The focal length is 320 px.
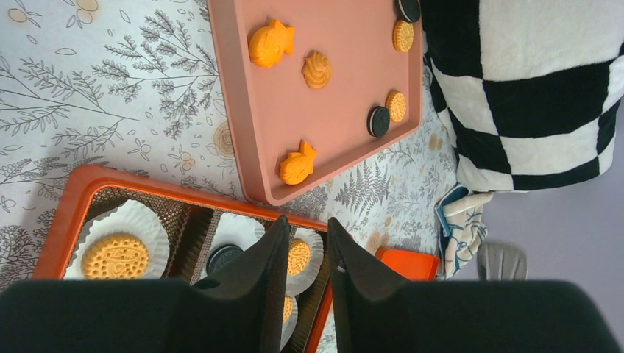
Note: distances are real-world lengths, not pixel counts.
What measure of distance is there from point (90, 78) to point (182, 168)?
0.103 m

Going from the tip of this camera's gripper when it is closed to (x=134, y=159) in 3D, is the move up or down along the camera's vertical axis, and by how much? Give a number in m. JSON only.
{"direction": "up", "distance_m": 0.037}

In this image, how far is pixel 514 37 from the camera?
16.40 inches

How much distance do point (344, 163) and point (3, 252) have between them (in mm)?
340

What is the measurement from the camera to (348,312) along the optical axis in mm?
73

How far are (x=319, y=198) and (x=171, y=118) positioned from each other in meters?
0.236

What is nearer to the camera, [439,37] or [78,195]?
[78,195]

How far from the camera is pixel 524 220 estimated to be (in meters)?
0.820

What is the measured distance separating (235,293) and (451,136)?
764mm

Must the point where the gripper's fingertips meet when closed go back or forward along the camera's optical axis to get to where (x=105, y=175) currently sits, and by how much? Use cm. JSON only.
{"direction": "forward", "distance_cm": 7.3}

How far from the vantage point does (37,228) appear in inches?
9.19

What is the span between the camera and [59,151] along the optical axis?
9.18 inches

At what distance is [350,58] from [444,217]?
1.729ft

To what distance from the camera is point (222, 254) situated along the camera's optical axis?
339mm

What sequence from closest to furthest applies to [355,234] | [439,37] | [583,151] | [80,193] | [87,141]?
[80,193] → [87,141] → [439,37] → [355,234] → [583,151]

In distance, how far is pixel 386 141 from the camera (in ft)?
1.590

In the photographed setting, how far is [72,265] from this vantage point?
245 millimetres

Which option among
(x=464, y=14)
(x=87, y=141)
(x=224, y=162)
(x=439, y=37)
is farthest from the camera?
(x=439, y=37)

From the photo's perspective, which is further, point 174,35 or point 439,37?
point 439,37

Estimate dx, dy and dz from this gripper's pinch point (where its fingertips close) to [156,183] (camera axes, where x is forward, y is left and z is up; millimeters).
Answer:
(107, 126, 16)

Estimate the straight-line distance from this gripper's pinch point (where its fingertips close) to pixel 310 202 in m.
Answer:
0.296

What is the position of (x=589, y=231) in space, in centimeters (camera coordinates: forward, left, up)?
(73.2, -64.5, -12.0)

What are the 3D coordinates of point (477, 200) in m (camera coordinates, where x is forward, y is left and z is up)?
(0.832, -0.434, -0.054)

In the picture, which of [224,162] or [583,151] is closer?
[224,162]

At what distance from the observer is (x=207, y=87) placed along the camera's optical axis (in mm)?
304

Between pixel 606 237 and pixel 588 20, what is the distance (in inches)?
22.46

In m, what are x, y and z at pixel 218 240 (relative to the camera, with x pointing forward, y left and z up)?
(0.342, 0.104, -0.066)
